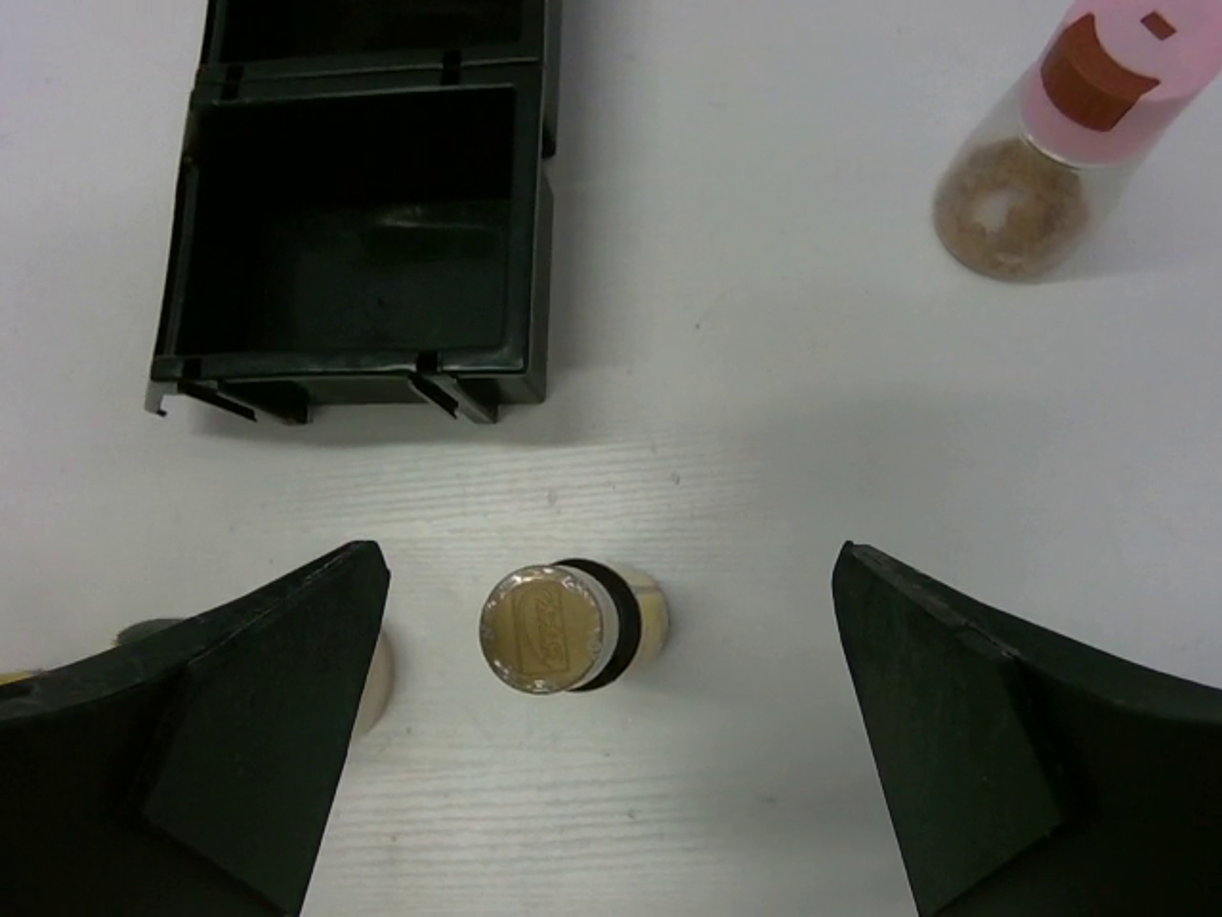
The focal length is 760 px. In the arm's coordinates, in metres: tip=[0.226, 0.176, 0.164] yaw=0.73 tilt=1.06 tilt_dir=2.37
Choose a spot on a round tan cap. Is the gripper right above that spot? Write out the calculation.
Round tan cap: pixel (558, 629)
Spot straight below the gripper: (652, 582)
Error right in the picture ≈ -0.011 m
Error up in the picture ≈ -0.014 m
Picture right, in the arm's axes = (cos(yaw), sin(yaw)) = (cos(0.73), sin(0.73)) = (0.745, 0.667)
Picture up, in the arm's axes = (-sin(yaw), cos(yaw)) = (-0.667, 0.745)
Move = error right * picture right + error up * picture up = -0.011 * (0.745, 0.667) + (-0.014) * (-0.667, 0.745) = (0.001, -0.018) m
New position = tip + move = (0.226, 0.176) + (0.001, -0.018) = (0.227, 0.158) m
Length of the move = sqrt(0.001^2 + (-0.018)^2) = 0.018 m
Lined up (within 0.02 m)? 0.018 < 0.02, so yes
